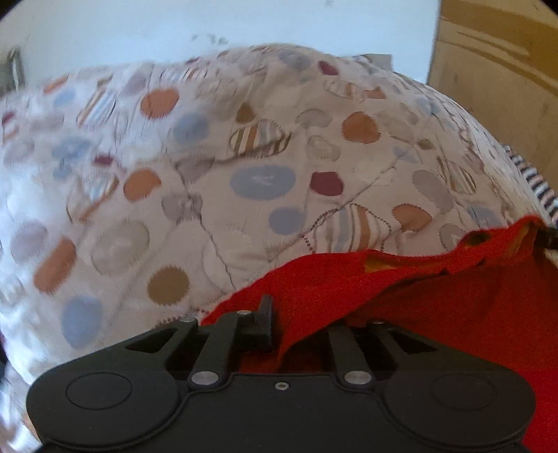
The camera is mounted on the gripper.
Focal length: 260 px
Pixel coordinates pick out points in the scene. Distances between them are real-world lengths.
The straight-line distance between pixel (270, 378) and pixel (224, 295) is 6 inches.
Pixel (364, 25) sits 35 inches from the camera.
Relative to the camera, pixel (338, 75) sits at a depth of 16 inches.
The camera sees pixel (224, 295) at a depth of 8 inches.
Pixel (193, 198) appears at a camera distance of 11 inches.
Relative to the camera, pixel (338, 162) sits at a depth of 12 inches.
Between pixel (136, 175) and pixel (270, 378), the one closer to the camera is pixel (270, 378).
